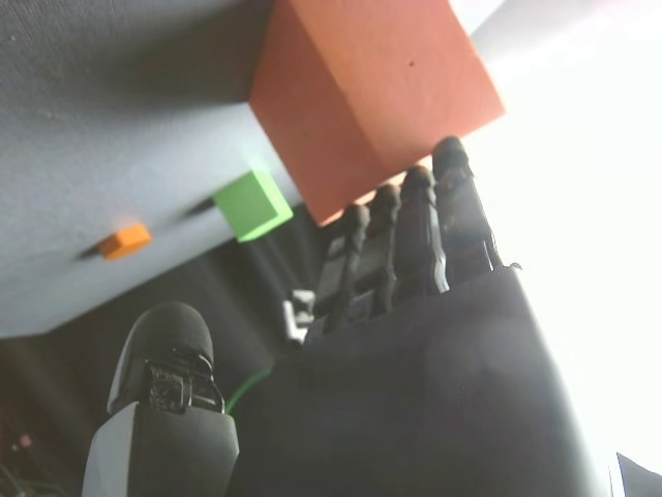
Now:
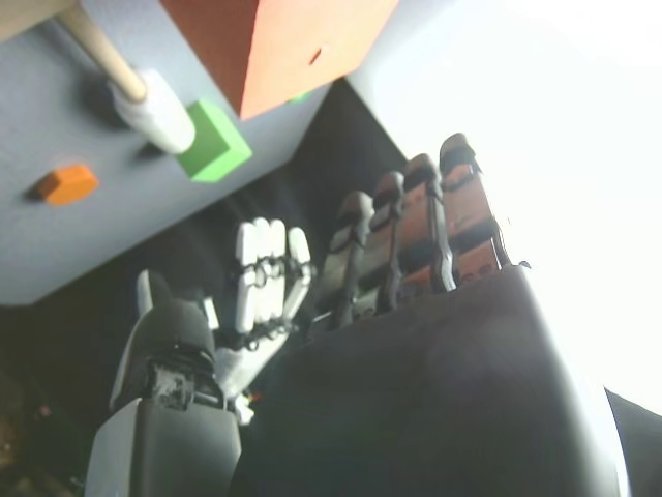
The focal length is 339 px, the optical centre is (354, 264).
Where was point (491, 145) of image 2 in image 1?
[508, 206]
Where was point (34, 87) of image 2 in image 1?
[127, 177]
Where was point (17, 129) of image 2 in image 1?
[99, 207]
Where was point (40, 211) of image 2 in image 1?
[91, 262]
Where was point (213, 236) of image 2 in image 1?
[231, 269]
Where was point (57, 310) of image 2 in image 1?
[74, 338]
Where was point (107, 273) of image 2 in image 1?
[125, 303]
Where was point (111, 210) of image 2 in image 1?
[148, 254]
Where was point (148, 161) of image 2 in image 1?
[196, 215]
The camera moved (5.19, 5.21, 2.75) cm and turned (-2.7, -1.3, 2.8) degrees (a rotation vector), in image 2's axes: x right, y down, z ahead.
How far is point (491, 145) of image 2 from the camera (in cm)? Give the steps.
Same point in image 1: (508, 206)
Lens distortion: small
Corrected for the turn = (508, 206) rotated by (2.7, 1.3, -2.8) degrees = (515, 181)
Shift in y = 181 − 145 = 36 px
Pixels from centre = 181 − 264 = -83 px
Depth = (focal length × move down − pixels from centre × move ahead) ÷ shift = (339 × 5.21 − (-83) × 2.75) ÷ 36 = (1766.19 − (-228.25)) ÷ 36 = 1994.44 ÷ 36 = 55.4 cm
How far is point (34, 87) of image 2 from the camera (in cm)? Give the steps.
Same point in image 1: (127, 177)
Lens distortion: too large to triangulate
Estimated depth ≈ 22.6 cm
